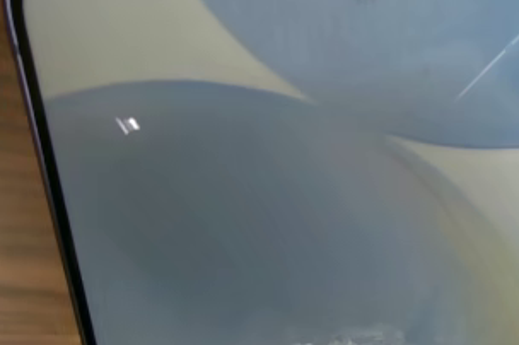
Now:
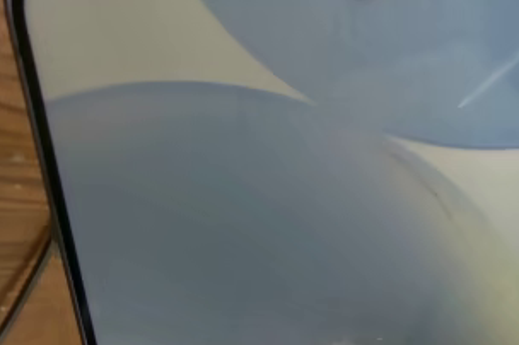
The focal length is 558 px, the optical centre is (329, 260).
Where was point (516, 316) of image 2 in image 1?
moved
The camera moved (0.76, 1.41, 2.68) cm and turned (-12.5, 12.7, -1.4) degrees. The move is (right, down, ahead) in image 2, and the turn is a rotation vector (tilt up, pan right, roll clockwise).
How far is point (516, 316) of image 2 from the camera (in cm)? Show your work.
Match in image 1: it moved, so can't triangulate
Estimated depth ≈ 7.4 cm
